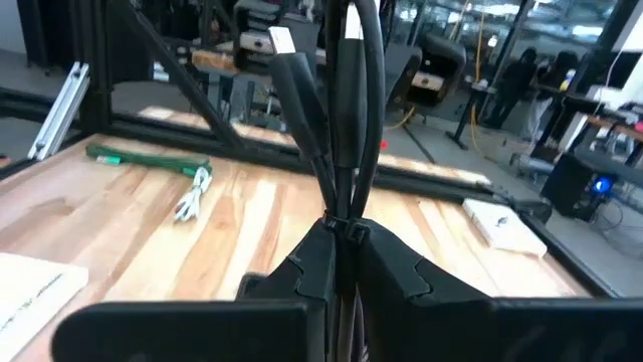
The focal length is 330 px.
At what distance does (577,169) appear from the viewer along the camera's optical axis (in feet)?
9.114

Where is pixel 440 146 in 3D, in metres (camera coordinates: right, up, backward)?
(1.346, 0.349, -3.644)

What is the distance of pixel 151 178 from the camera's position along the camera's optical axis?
437 mm

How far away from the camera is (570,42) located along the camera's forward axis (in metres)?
3.927

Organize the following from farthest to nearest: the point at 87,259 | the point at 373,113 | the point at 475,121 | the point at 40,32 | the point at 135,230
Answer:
the point at 475,121
the point at 40,32
the point at 135,230
the point at 87,259
the point at 373,113

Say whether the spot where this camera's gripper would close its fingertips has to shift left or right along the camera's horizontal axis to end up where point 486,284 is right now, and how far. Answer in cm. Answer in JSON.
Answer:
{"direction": "right", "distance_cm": 18.8}

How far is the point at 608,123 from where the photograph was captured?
2.893 m

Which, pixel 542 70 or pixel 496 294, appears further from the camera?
pixel 542 70

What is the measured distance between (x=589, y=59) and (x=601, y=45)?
1021mm

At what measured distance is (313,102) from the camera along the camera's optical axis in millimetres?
93

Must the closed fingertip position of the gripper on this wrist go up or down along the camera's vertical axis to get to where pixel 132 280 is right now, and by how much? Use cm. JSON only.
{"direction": "down", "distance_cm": 7.1}

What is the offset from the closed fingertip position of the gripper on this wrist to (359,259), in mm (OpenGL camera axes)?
(1, -5, 16)

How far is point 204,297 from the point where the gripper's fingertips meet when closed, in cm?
22.4

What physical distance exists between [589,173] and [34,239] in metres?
3.431

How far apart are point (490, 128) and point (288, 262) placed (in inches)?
187.25

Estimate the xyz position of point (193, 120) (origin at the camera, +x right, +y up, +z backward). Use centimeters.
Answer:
(-24.8, 11.3, -64.0)

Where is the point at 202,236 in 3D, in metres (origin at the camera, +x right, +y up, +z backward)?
(-0.128, -0.064, -0.355)

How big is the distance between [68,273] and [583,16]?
5291mm

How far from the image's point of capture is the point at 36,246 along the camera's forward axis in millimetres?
291

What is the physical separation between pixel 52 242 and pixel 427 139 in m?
3.836

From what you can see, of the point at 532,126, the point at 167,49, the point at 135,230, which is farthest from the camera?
the point at 532,126

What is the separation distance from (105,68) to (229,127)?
0.197m

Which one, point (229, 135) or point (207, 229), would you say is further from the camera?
point (229, 135)

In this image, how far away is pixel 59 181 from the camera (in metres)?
0.385

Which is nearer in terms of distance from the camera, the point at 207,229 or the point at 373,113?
the point at 373,113

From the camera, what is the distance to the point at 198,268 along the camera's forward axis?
1.024 feet

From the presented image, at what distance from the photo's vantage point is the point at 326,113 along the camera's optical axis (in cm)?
9.5
